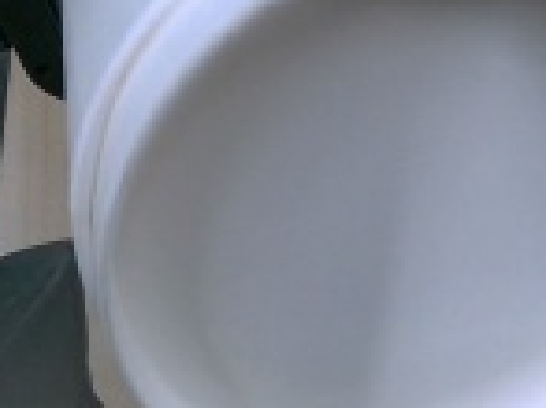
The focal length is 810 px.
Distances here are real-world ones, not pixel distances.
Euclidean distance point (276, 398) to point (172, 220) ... 2.9 cm
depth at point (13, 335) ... 7.5 cm
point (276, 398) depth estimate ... 10.1 cm
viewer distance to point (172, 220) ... 8.8 cm
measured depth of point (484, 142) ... 9.1 cm
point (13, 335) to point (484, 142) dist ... 5.4 cm
